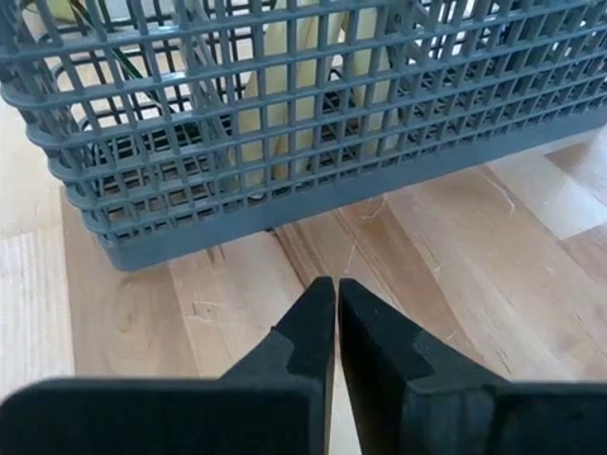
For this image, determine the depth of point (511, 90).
Approximately 7.7 inches
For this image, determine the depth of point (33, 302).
Approximately 6.9 inches
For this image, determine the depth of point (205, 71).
Approximately 5.2 inches
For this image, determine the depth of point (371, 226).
Approximately 8.1 inches
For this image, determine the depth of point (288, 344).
Approximately 2.7 inches
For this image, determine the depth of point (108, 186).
Approximately 6.1 inches
